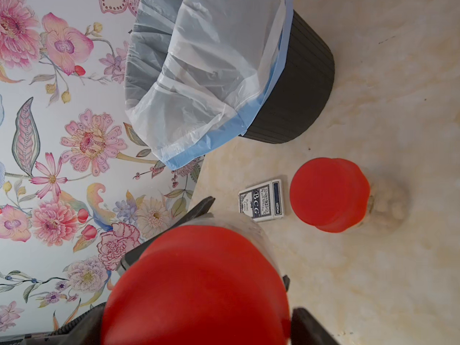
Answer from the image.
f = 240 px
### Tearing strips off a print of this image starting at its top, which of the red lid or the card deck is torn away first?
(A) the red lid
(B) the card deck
(B)

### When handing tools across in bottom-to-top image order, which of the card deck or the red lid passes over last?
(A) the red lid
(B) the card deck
(B)

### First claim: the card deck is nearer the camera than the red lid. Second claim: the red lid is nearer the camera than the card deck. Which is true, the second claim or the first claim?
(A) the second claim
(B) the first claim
(A)

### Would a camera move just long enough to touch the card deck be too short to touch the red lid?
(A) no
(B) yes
(A)

